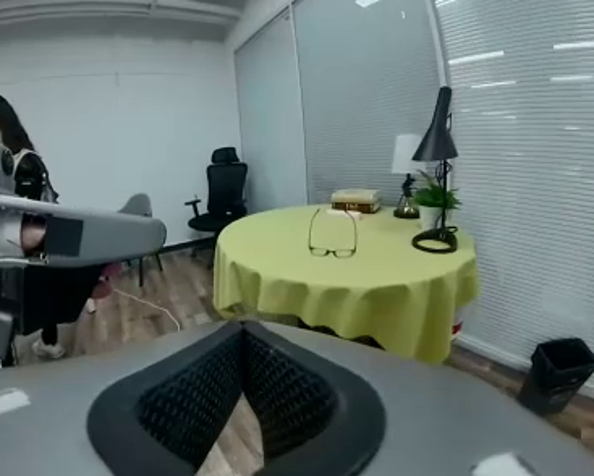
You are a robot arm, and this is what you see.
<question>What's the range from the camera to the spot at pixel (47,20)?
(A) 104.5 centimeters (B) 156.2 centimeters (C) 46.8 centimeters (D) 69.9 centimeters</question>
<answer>(A)</answer>
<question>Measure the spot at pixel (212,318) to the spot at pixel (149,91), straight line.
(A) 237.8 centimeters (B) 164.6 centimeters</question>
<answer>(A)</answer>
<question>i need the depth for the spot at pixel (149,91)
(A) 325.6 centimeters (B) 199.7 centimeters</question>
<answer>(B)</answer>
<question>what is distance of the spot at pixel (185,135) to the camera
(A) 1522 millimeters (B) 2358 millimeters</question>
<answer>(B)</answer>
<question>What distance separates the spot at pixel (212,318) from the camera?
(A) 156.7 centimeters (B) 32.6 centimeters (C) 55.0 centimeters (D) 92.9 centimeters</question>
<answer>(A)</answer>
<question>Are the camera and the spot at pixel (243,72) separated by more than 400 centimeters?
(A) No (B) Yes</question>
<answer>(A)</answer>
